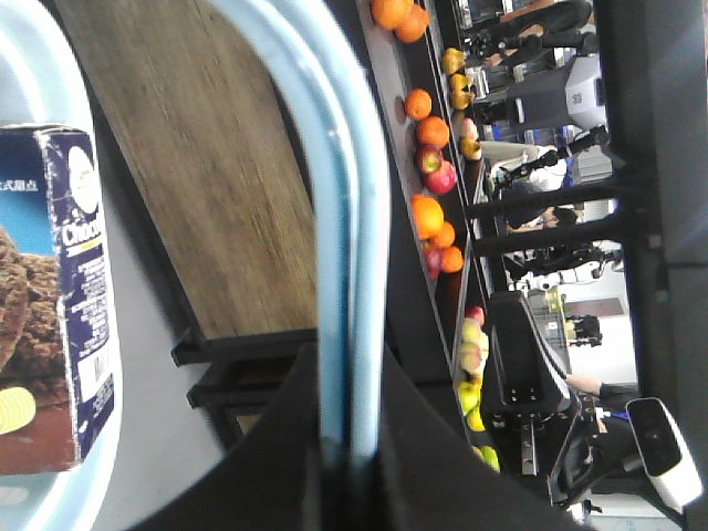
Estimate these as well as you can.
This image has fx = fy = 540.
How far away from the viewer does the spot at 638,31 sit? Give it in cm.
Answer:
Its depth is about 146.1 centimetres.
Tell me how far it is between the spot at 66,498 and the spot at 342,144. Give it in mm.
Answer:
214 millimetres or so.
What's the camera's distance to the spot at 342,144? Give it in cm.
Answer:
The camera is 8.2 centimetres from the spot at 342,144.
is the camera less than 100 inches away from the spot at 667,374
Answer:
Yes
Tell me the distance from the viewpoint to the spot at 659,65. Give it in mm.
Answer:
The camera is 1436 millimetres from the spot at 659,65.
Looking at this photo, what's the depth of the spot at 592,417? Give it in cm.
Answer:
40.3 centimetres.
